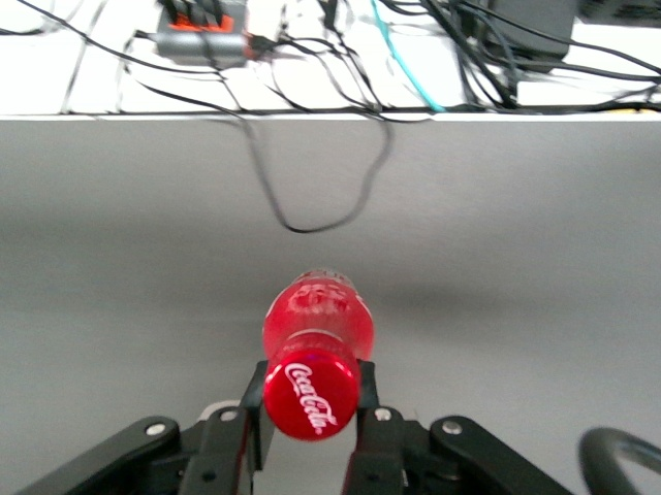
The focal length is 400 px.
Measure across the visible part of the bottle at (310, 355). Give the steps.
True span ~ 4.1 cm
Edges: (265, 355), (370, 355)
Apparent span = 370 - 265 = 105 px
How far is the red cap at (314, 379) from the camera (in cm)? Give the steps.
True span ~ 2.8 cm
Edges: (298, 438), (327, 335)
Apparent span = sqrt((327 - 298)**2 + (438 - 335)**2) = 107 px
Distance from the camera = focal length * true span / apparent span = 400 * 2.8 / 107 = 10.5 cm
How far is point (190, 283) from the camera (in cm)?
38.8
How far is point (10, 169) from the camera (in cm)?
39.6
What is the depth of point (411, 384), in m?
0.381
